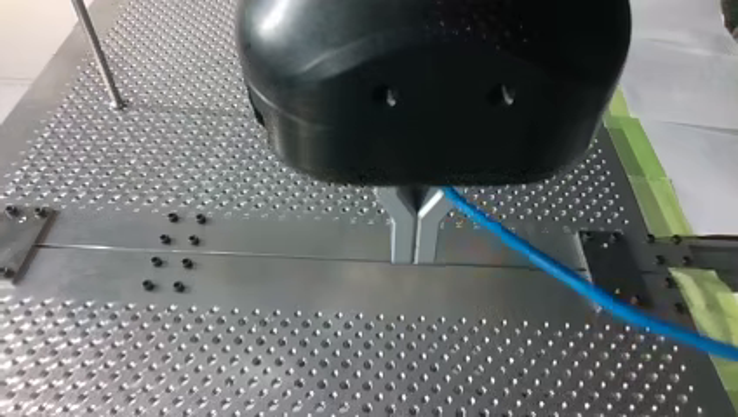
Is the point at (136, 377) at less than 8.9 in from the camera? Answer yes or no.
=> no
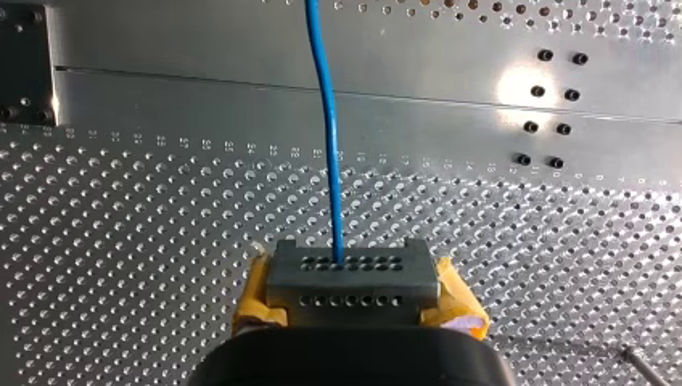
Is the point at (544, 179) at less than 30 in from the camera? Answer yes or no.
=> yes
